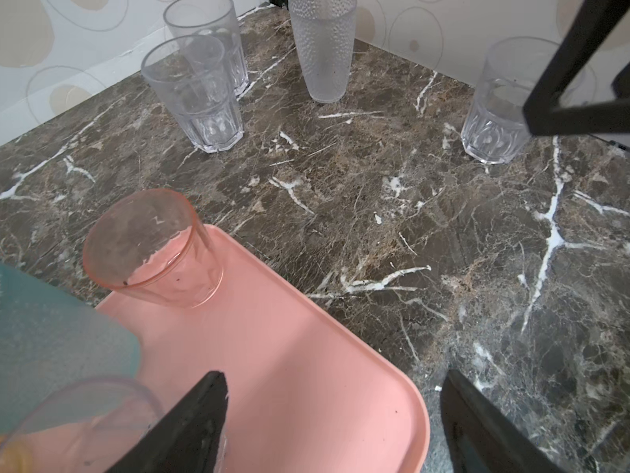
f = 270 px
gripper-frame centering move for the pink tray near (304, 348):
left: 2.1 centimetres and down: 8.5 centimetres
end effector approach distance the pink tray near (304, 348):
9.4 centimetres
